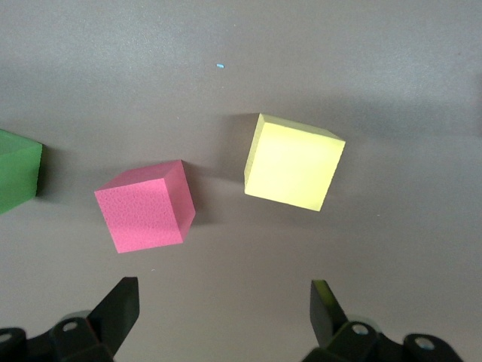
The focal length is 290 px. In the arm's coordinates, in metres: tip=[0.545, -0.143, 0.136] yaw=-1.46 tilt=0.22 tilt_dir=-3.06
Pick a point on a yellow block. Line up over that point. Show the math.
Yellow block: at (294, 163)
Where the gripper would land: (233, 202)
Gap right in the image ~ 0.049 m
Gap up in the image ~ 0.055 m
Image right, in the arm's axes = (cos(yaw), sin(yaw)) = (cos(-1.46), sin(-1.46)) = (0.111, -0.994)
Image up, in the arm's axes = (-sin(yaw), cos(yaw)) = (0.994, 0.111)
Move = gap right * image right + gap up * image up = 0.049 * (0.111, -0.994) + 0.055 * (0.994, 0.111) = (0.060, -0.043) m
Goal = tip + move = (0.545, -0.143) + (0.060, -0.043) = (0.605, -0.186) m
Length of the move = sqrt(0.060**2 + (-0.043)**2) = 0.074 m
Lined up before moving (within 0.02 m)? 0.074 >= 0.02, so no
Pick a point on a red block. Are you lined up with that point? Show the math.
Red block: at (146, 207)
Where the gripper would land: (233, 202)
Gap right in the image ~ -0.069 m
Gap up in the image ~ 0.020 m
Image right, in the arm's axes = (cos(yaw), sin(yaw)) = (cos(-1.46), sin(-1.46)) = (0.111, -0.994)
Image up, in the arm's axes = (-sin(yaw), cos(yaw)) = (0.994, 0.111)
Move = gap right * image right + gap up * image up = -0.069 * (0.111, -0.994) + 0.020 * (0.994, 0.111) = (0.012, 0.071) m
Goal = tip + move = (0.545, -0.143) + (0.012, 0.071) = (0.557, -0.072) m
Length of the move = sqrt(0.012**2 + 0.071**2) = 0.072 m
Lined up (within 0.02 m)? 0.072 >= 0.02, so no
